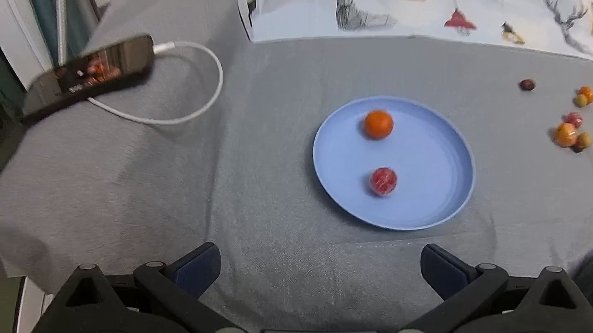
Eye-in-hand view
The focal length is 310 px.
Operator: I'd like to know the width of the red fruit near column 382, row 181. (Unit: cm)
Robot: 3.2 centimetres
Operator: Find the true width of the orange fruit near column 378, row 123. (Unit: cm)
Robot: 4.1 centimetres
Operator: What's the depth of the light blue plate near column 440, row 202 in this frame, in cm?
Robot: 34.3 centimetres
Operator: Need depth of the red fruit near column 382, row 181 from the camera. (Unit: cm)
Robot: 33.8 centimetres
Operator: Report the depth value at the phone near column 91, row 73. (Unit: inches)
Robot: 9.1 inches
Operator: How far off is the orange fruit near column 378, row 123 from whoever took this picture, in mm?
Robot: 389 millimetres
